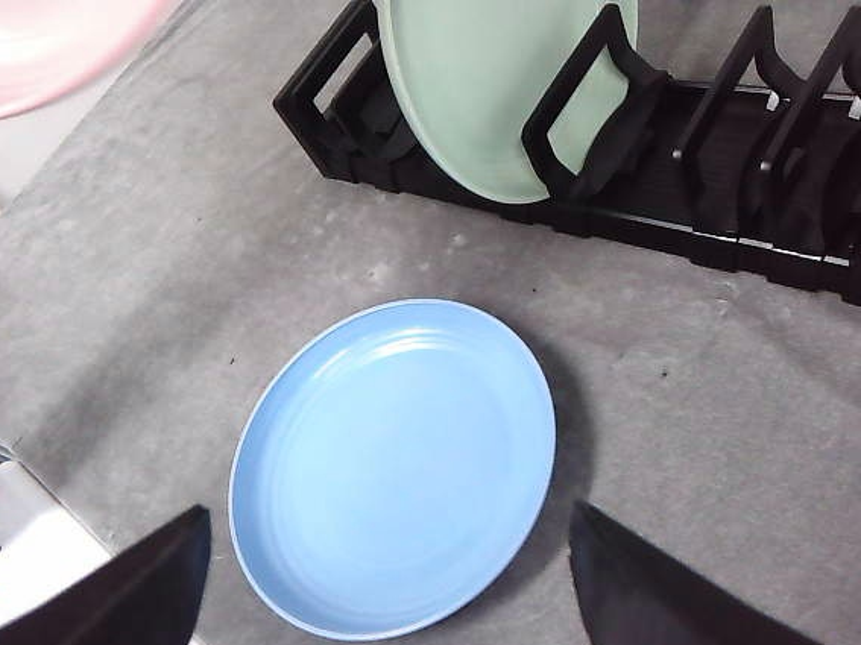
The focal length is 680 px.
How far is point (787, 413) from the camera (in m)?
0.32
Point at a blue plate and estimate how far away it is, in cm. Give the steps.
Pixel: (394, 463)
Endpoints: (294, 626), (489, 314)
Apparent span = sqrt((489 - 294)^2 + (626 - 314)^2) = 368 px
True span ≈ 19.5 cm
Distance from the camera = focal length * true span / apparent span = 680 * 19.5 / 368 = 36.0 cm
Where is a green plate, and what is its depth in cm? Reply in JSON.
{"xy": [497, 91], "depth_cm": 40.4}
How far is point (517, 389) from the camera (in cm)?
36.9
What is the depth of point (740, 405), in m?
0.33
